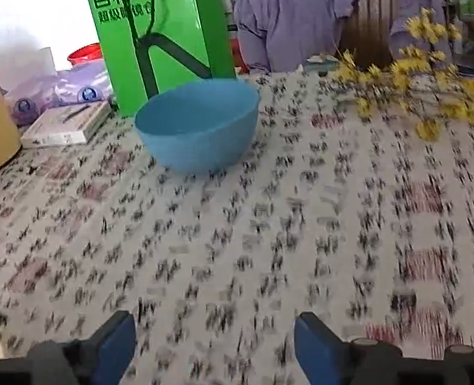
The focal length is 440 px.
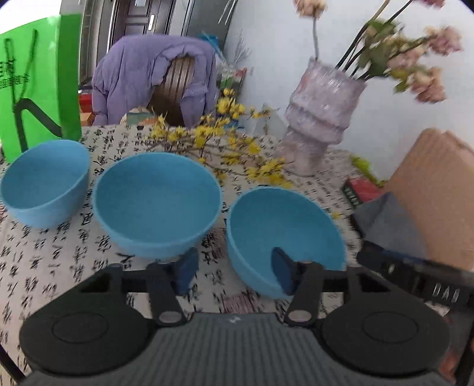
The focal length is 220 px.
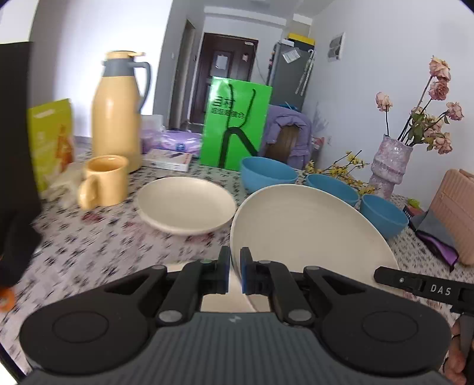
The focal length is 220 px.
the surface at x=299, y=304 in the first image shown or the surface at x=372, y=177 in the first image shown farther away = surface at x=372, y=177 in the first image shown
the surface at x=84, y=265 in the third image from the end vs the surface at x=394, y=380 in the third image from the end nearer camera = surface at x=394, y=380 in the third image from the end
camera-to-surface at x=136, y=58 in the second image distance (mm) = 764
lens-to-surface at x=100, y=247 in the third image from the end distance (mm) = 452
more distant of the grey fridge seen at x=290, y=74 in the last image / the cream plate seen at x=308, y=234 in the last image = grey fridge
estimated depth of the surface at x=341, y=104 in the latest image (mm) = 1844
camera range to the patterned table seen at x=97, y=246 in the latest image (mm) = 307
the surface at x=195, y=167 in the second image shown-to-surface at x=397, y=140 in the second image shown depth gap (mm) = 264
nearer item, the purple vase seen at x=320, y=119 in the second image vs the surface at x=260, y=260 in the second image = surface at x=260, y=260 in the second image
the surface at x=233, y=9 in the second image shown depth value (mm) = 2043
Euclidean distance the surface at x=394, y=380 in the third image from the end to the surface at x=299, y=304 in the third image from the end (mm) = 284
